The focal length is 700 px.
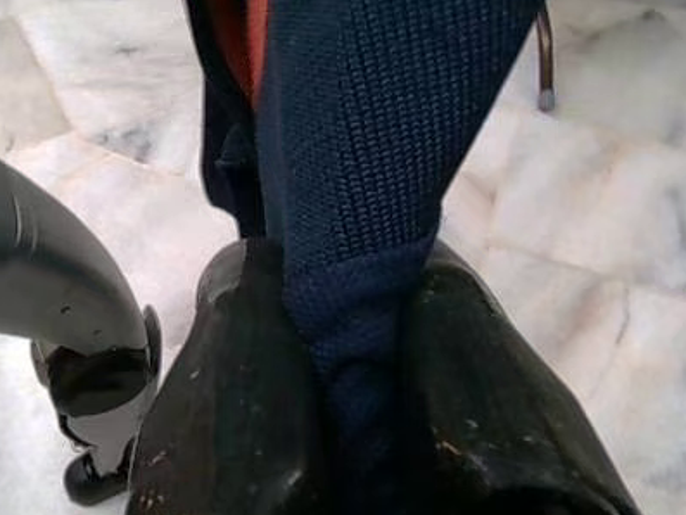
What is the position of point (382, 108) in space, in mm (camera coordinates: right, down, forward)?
(3, -13, 64)

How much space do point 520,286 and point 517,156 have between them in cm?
22.8

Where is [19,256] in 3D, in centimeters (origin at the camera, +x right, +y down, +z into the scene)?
(-16.8, -0.1, 35.0)

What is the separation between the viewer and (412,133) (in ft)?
0.212

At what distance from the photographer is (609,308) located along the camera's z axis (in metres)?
0.975

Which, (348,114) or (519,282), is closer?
(348,114)

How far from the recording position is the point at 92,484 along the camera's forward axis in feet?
2.607

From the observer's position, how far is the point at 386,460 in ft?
0.218

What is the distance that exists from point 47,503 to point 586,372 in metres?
0.702

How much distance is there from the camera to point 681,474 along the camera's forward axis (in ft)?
2.822

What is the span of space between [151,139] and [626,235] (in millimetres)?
727

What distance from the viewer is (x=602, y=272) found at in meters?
1.004

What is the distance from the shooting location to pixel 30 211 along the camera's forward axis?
1.172 feet

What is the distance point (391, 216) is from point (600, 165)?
111.2 cm

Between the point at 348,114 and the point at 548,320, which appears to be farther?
the point at 548,320

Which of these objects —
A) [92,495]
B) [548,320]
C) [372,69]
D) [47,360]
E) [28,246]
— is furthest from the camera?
[548,320]

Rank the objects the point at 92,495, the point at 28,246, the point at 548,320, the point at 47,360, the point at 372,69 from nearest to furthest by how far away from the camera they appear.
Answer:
the point at 372,69, the point at 28,246, the point at 47,360, the point at 92,495, the point at 548,320

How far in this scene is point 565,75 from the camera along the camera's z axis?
1204 millimetres

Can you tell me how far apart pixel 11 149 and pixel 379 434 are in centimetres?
117.7

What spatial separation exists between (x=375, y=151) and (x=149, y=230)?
998mm

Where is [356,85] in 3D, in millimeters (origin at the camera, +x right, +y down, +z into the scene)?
(1, -15, 64)

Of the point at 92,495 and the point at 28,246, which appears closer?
the point at 28,246

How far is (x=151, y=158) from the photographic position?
1090mm
